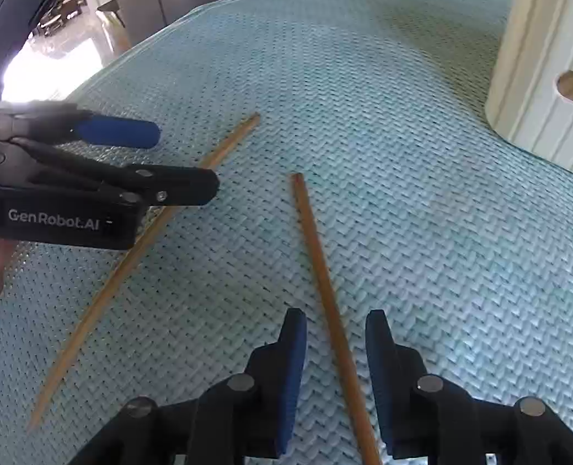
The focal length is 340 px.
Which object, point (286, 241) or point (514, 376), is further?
point (286, 241)

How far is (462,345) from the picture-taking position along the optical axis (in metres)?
0.120

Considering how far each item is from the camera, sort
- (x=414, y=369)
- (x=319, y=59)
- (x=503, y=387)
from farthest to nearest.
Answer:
(x=319, y=59)
(x=503, y=387)
(x=414, y=369)

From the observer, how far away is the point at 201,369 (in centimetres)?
13.3

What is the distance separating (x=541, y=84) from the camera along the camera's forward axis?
13.1 cm

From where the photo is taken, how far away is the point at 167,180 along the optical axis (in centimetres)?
13.6

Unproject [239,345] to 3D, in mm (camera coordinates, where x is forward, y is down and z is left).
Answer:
(136, 47, 21)

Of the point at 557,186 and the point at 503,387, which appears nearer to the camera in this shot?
the point at 503,387

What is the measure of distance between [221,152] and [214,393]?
157 millimetres

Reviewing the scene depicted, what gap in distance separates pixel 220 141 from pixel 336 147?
74 millimetres

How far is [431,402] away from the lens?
0.214 feet

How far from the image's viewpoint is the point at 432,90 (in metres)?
0.212

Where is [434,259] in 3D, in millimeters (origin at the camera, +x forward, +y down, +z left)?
(142, 13, -66)

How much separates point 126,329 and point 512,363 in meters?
0.175

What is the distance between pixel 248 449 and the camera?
0.210 feet

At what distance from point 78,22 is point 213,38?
15.639 feet

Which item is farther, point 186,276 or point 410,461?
point 186,276

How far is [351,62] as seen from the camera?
0.242 metres

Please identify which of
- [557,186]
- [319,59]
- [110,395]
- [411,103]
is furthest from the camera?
[319,59]

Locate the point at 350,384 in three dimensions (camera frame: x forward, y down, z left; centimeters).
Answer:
(11.9, 5.8, -2.3)

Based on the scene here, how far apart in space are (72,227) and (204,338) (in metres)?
0.073

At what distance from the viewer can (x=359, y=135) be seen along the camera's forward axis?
0.635ft

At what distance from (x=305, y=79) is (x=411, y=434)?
0.774 ft
